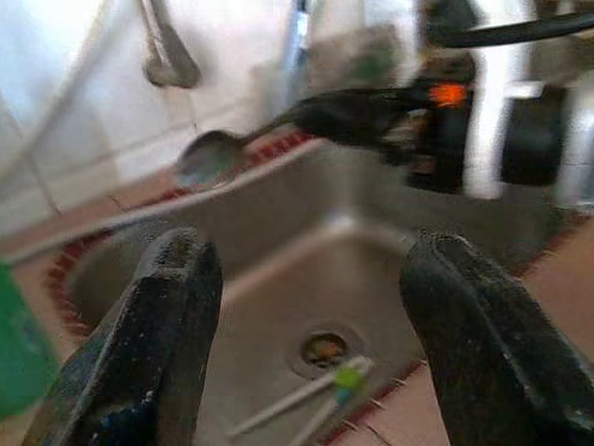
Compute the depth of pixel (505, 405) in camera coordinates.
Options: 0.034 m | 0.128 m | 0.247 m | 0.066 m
0.066 m

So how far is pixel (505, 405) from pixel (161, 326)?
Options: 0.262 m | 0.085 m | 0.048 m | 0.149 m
0.048 m

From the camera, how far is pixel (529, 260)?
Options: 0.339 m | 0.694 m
0.339 m

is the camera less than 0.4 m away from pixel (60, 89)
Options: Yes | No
No

